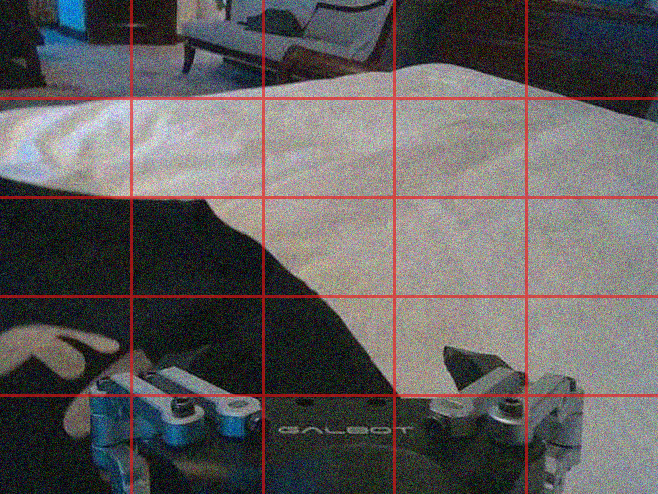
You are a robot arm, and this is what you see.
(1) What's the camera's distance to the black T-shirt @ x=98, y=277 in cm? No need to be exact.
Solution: 31 cm
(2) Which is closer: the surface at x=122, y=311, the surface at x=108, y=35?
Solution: The surface at x=122, y=311
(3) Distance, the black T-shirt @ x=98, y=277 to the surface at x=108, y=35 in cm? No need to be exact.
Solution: 462 cm
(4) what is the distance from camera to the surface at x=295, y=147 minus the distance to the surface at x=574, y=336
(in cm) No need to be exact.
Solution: 25 cm
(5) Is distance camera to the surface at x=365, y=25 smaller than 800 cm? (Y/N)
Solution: Y
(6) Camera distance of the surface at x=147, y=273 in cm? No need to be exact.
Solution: 33 cm
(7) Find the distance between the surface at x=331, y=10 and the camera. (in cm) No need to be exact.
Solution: 353 cm
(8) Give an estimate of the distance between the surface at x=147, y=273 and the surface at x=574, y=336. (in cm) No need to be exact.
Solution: 30 cm
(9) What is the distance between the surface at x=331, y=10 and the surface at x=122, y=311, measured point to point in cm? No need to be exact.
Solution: 370 cm
